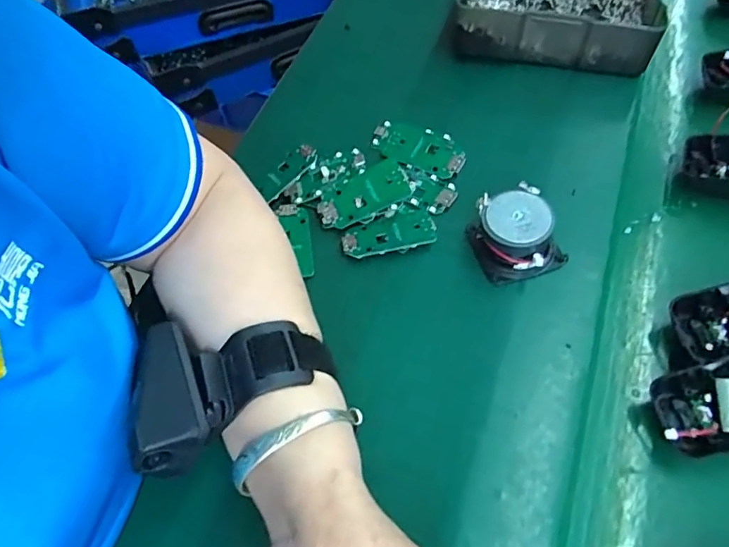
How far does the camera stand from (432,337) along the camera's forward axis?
33.8 cm

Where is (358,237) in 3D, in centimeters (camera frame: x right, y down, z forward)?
(-0.4, -2.5, 37.6)

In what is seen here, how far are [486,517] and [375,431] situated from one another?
71 mm

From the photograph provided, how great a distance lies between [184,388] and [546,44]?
1.259 ft

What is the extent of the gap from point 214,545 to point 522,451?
0.576 feet

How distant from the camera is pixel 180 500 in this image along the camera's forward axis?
305 millimetres

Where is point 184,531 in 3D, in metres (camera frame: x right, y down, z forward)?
(-0.099, 0.142, 0.303)

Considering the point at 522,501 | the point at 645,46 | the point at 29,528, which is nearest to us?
the point at 29,528

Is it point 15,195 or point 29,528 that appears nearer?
point 15,195

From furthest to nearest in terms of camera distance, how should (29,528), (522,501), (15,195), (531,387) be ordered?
(531,387) → (522,501) → (29,528) → (15,195)

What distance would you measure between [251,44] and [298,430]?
2.266 ft

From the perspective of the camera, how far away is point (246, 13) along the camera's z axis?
75.7 cm

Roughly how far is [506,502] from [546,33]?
13.86 inches

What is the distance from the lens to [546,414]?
30.6 centimetres

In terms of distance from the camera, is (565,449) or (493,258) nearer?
(565,449)

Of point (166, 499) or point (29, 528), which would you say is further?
point (166, 499)

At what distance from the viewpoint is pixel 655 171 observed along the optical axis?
39.1cm

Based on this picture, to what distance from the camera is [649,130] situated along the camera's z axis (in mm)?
410

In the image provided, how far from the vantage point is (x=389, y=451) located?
304 millimetres

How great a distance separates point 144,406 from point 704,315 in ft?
1.012

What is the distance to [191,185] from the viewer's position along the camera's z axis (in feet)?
0.944

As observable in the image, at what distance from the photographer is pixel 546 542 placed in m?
0.275

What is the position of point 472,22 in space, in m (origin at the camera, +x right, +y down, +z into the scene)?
(0.088, -0.205, 0.428)
